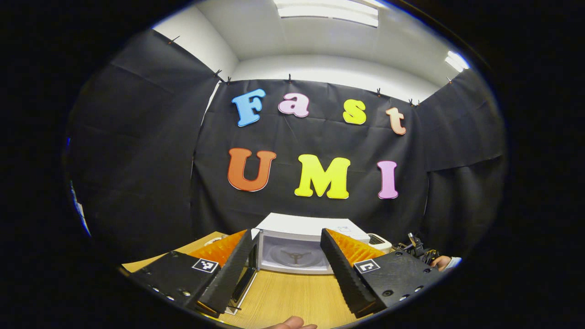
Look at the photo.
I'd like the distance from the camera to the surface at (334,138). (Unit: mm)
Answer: 924 mm
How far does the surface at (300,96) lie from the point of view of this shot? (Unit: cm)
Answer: 99.6 cm
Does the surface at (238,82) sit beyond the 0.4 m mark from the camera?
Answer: Yes
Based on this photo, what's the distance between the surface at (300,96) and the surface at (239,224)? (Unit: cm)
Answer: 110.0 cm
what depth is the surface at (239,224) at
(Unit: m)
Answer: 0.798 m
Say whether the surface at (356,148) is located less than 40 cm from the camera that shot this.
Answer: No
